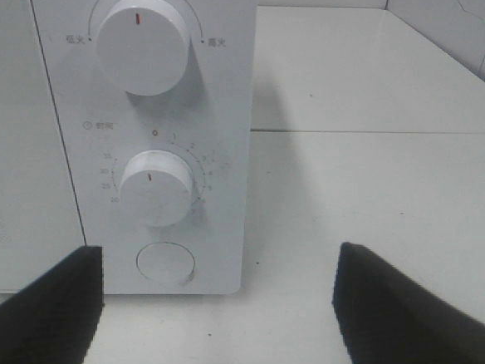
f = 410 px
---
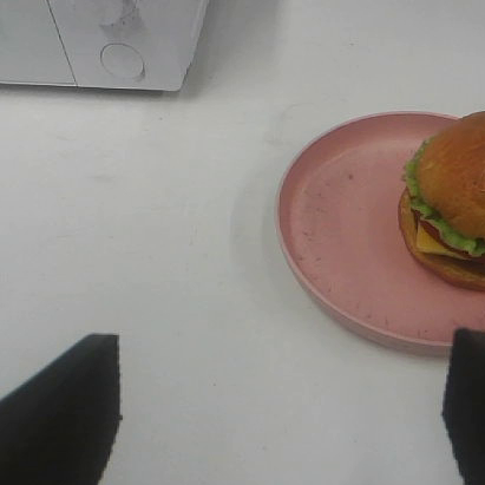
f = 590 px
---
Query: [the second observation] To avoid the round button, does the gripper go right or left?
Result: Right.
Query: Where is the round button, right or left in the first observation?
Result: Left.
